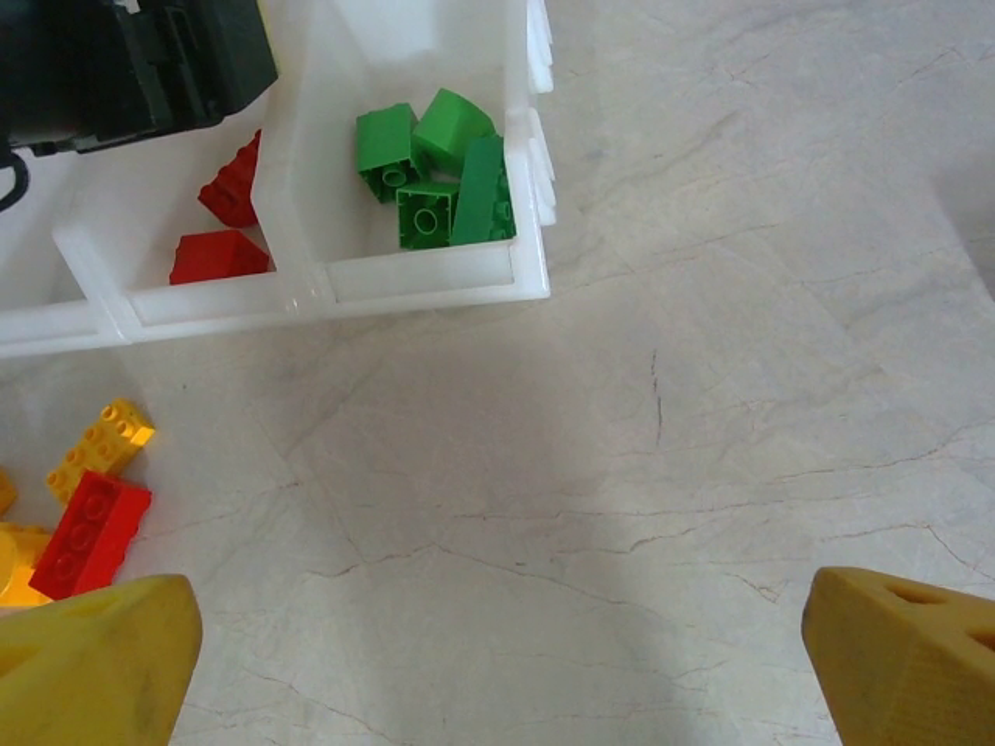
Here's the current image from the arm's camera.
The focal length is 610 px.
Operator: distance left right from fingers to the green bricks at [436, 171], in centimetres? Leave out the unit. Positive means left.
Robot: +3.3
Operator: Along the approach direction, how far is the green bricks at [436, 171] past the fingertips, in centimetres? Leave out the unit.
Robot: 28.9
